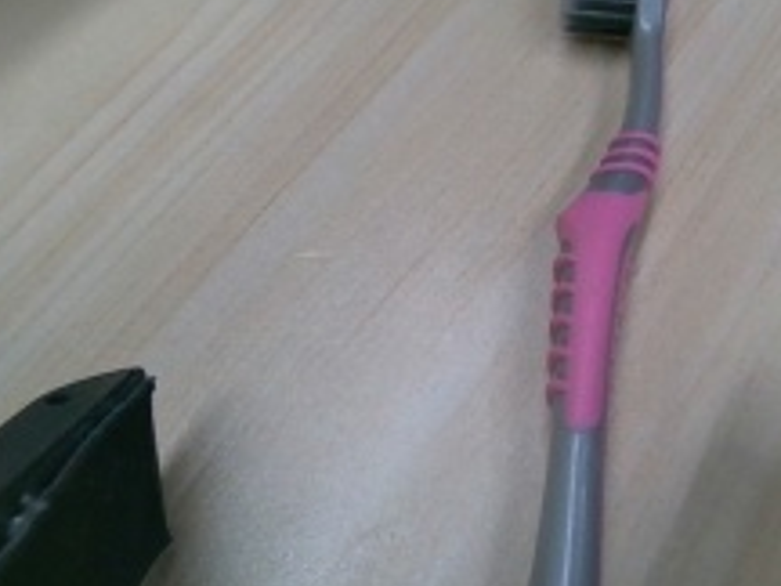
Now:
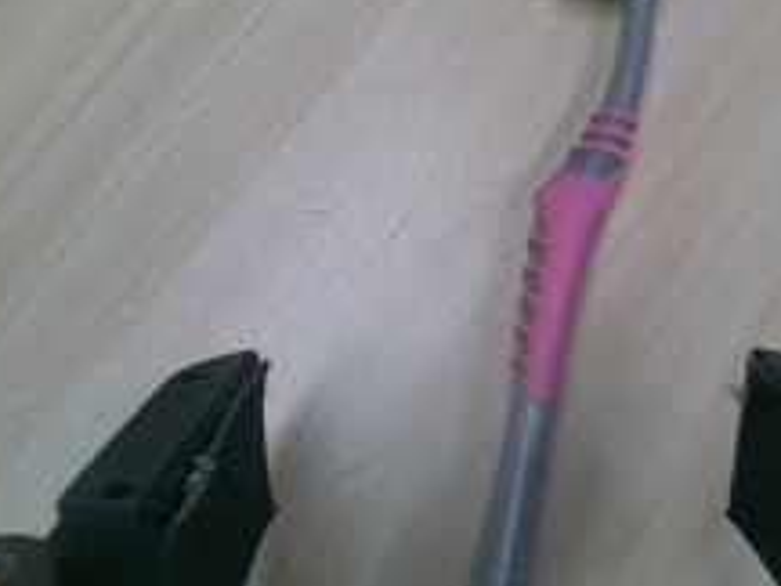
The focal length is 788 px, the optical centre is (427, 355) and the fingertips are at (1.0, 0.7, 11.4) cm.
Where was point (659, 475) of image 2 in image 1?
[740, 524]
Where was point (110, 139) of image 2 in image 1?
[100, 201]
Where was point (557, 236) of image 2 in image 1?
[587, 252]
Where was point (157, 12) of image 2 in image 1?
[156, 87]
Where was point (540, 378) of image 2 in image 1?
[584, 403]
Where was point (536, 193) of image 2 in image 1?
[559, 219]
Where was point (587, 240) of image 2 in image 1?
[621, 259]
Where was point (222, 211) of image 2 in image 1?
[216, 264]
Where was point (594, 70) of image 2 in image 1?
[607, 114]
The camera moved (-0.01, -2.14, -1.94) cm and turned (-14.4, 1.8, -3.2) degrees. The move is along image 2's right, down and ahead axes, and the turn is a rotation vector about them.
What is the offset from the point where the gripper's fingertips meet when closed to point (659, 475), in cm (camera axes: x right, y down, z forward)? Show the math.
Same point in image 1: (740, 524)
Lens distortion: small
With the camera's turn undone = (740, 524) rotated by (14.4, -1.8, 3.2) degrees = (700, 339)
Disparity in y = 339 - 475 = -136 px
Pixels from centre = 339 - 355 = -16 px
Depth = (focal length * move down - pixels from centre * move ahead) / disparity = (788 * (-2.14) - (-16) * (-1.94)) / (-136) = (-1686.32 - 31.04) / (-136) = -1717.36 / (-136) = 12.6 cm
Right of the camera = (x - centre x) * depth / focal length = (659 - 427) * 12.6 / 788 = 3.7 cm
Down from the camera = (y - centre y) * depth / focal length = (475 - 355) * 12.6 / 788 = 1.9 cm
From the fingertips = (right, down, depth) - fingertips = (3.7, 1.9, 12.6) - (1.0, 0.7, 11.4) = (2.7, 1.2, 1.2) cm
If I closed now, would that point be between the fingertips? maybe
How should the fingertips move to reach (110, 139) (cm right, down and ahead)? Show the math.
Same point in image 1: (100, 201)
Lens distortion: small
With the camera's turn undone = (100, 201) rotated by (14.4, -1.8, 3.2) degrees = (55, -46)
Disparity in y = -46 - 139 = -185 px
Pixels from centre = -46 - 355 = -401 px
Depth = (focal length * move down - pixels from centre * move ahead) / disparity = (788 * (-2.14) - (-401) * (-1.94)) / (-185) = (-1686.32 - 777.94) / (-185) = -2464.26 / (-185) = 13.3 cm
Right of the camera = (x - centre x) * depth / focal length = (110 - 427) * 13.3 / 788 = -5.4 cm
Down from the camera = (y - centre y) * depth / focal length = (139 - 355) * 13.3 / 788 = -3.6 cm
From the fingertips = (right, down, depth) - fingertips = (-5.4, -3.6, 13.3) - (1.0, 0.7, 11.4) = (-6.4, -4.3, 1.9) cm
If I closed now, would that point be between the fingertips? no
